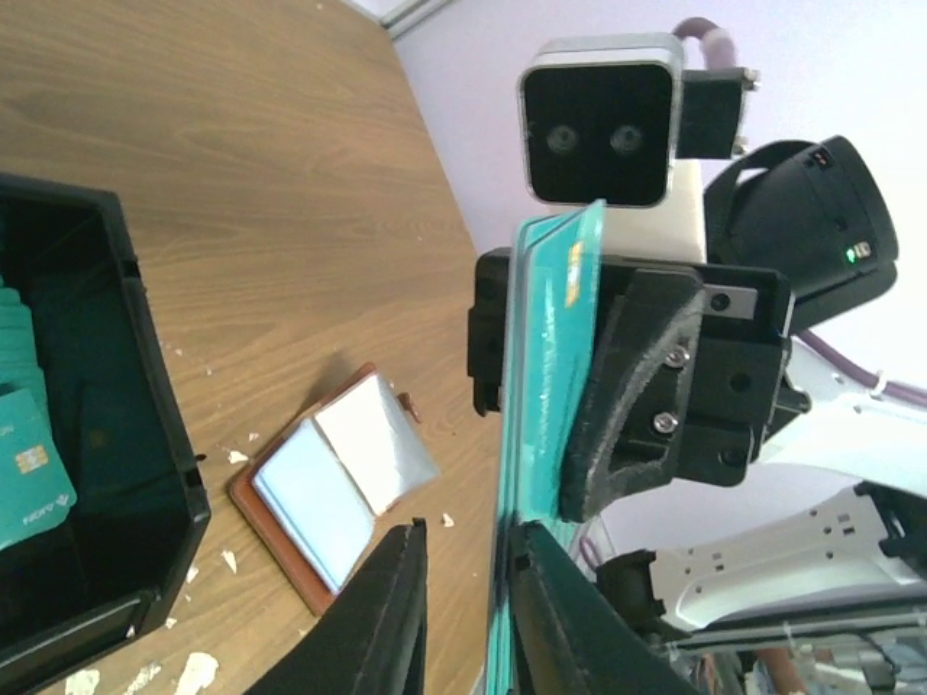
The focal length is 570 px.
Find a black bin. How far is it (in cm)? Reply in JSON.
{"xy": [94, 582], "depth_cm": 24.4}
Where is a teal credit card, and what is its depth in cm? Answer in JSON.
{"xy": [555, 261], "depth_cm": 9.1}
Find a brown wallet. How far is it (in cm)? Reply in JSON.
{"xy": [310, 587], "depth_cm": 34.9}
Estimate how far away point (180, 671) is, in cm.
27.1
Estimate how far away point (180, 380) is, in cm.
32.4
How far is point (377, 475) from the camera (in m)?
0.418
